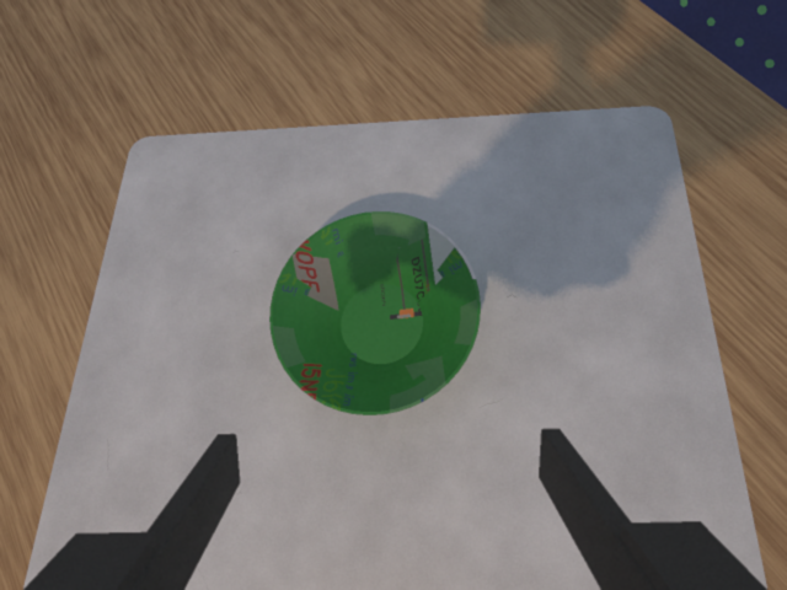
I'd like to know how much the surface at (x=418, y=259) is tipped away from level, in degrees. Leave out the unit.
48
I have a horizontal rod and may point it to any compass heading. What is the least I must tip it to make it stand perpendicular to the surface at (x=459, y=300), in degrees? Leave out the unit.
42
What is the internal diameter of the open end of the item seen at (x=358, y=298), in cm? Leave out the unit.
11.4
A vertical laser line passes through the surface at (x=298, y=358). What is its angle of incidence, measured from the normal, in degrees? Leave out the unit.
49
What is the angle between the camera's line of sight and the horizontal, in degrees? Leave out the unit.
70
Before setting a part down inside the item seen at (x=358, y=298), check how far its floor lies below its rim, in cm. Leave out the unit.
3.5
